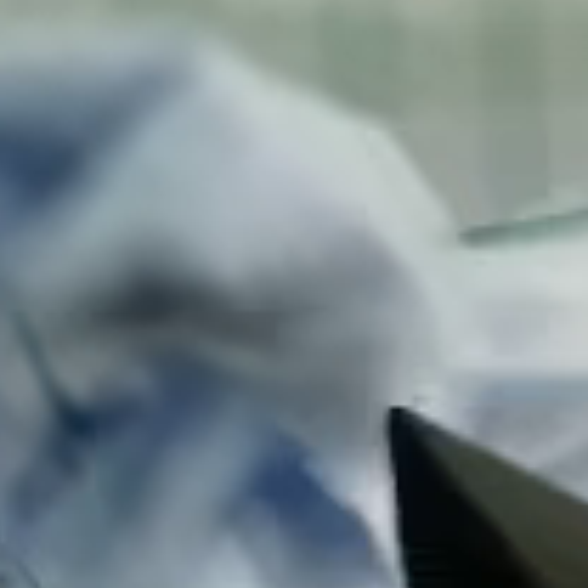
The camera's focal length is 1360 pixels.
- Which of the spot at (x=551, y=223) or the spot at (x=319, y=31) is the shorter distance from the camera? Answer in a sentence.
- Of the spot at (x=551, y=223) and the spot at (x=319, y=31), the camera is closer to the spot at (x=319, y=31).
- Is the spot at (x=585, y=149) in front of the spot at (x=65, y=48), as seen from the camera? (yes/no)
- No.
- Checking: how far is the spot at (x=415, y=14) from my camera right now in centimetres? Answer in a sentence.
- The distance from the camera to the spot at (x=415, y=14) comes out to 42.8 cm.
- From the spot at (x=551, y=223), how far is the spot at (x=585, y=149) in centimetres? Answer in a sentence.
- The estimated distance from the spot at (x=585, y=149) to the spot at (x=551, y=223) is 3.6 cm.
- The spot at (x=500, y=195) or the spot at (x=477, y=483): which one is farther away from the camera? Answer in a sentence.
- In terms of distance to the camera, between the spot at (x=500, y=195) and the spot at (x=477, y=483) the larger belongs to the spot at (x=500, y=195).
- Estimate how far the spot at (x=65, y=48) lies from the spot at (x=319, y=31) in the physical scene. In centimetres, please. Answer in a sentence.
- The spot at (x=65, y=48) lies at a distance from the spot at (x=319, y=31) of about 9.5 cm.
